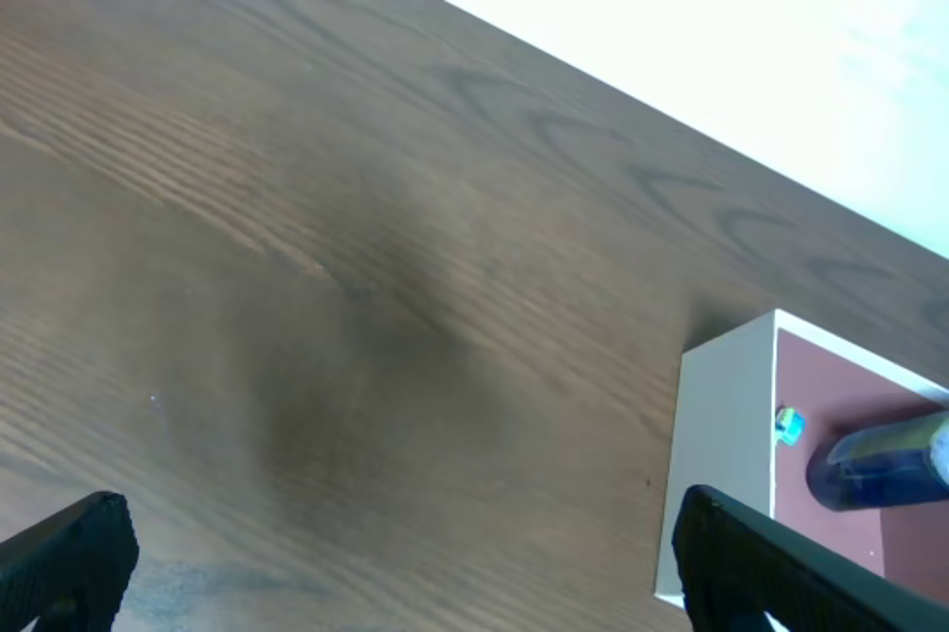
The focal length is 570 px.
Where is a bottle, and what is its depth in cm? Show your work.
Pixel: (884, 466)
Edges: (875, 428), (885, 506)
Span in the image = sqrt((885 - 875)**2 + (506 - 428)**2) = 79 px
Real span ~ 5.4 cm
Distance from the camera = focal length * real span / span in the image = 570 * 5.4 / 79 = 39.0 cm
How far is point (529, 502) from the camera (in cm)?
37.9
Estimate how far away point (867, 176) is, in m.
0.562
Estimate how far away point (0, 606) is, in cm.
7.0
